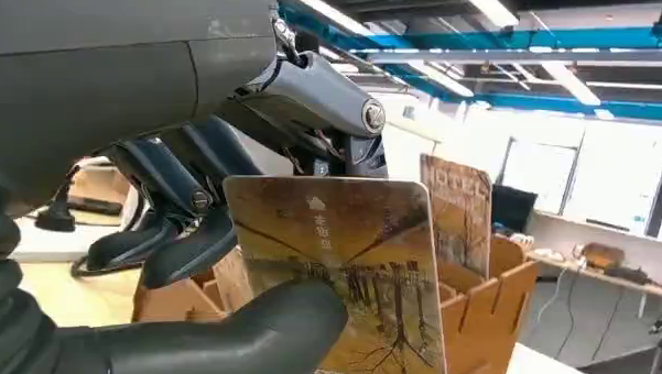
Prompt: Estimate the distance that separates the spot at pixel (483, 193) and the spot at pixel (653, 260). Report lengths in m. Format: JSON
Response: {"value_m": 2.5}

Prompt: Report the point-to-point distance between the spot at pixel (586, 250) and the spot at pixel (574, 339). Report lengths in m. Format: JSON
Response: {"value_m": 0.5}

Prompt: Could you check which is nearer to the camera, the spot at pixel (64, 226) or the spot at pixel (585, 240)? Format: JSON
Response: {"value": "spot at pixel (64, 226)"}

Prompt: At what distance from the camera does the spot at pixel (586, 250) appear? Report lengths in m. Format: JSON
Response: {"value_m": 2.4}

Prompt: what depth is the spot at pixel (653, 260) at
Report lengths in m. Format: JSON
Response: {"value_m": 2.2}

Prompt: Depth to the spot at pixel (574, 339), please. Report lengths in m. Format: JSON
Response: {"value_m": 2.3}

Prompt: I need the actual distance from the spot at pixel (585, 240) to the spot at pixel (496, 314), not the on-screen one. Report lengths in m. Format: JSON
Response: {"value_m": 2.6}

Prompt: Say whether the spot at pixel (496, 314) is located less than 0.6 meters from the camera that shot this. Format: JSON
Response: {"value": true}

